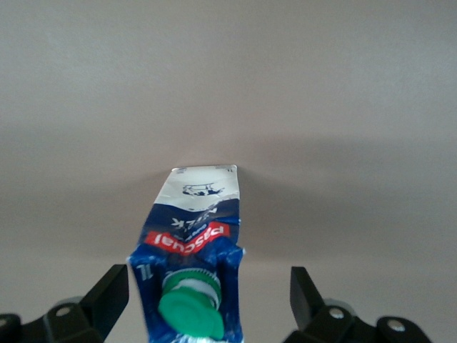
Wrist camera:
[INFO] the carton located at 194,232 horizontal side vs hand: Left
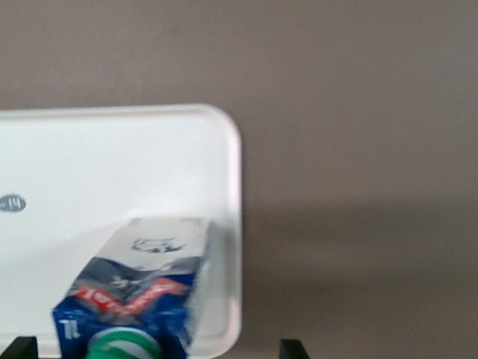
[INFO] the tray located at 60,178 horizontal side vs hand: Left
